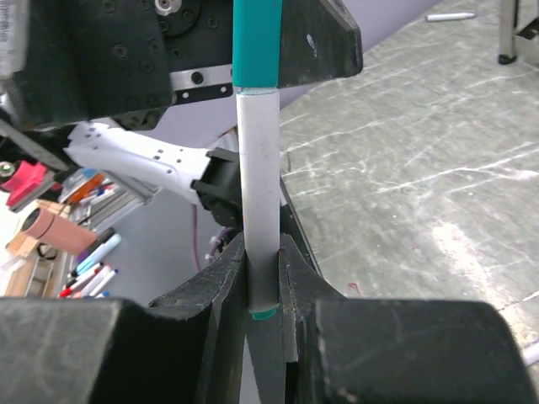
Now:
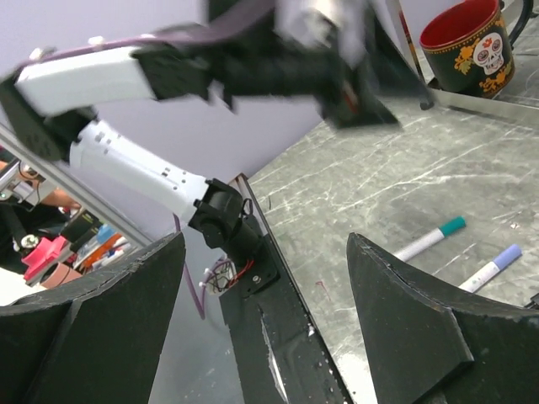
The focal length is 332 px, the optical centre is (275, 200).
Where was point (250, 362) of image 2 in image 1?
[269, 368]
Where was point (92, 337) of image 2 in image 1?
on the gripper
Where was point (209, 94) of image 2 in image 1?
moved
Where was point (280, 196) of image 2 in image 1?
[301, 155]
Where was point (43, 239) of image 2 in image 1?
[22, 165]
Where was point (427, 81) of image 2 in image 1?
[509, 19]
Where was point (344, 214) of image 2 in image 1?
[385, 197]
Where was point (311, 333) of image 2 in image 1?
hidden
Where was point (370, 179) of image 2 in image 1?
[421, 155]
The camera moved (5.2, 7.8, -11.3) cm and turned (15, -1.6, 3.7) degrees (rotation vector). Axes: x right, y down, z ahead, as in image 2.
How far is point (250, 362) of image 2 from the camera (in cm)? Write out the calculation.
Same point in image 1: (269, 368)
Lens distortion: small
Without the rotation = (269, 368) rotated by (-15, 1.6, -3.7) degrees = (294, 497)
Disparity in y = 497 - 362 = 135 px
Pixels from centre = 497 - 200 = 297 px
Depth = (focal length × move down - pixels from centre × move ahead) / disparity = (332 × 7.8 - 297 × (-11.3)) / 135 = (2589.6 - (-3356.1)) / 135 = 5945.7 / 135 = 44.0 cm
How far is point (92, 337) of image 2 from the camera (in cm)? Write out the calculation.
Same point in image 1: it moves with the camera, so can't triangulate
Depth ≈ 7.6 cm
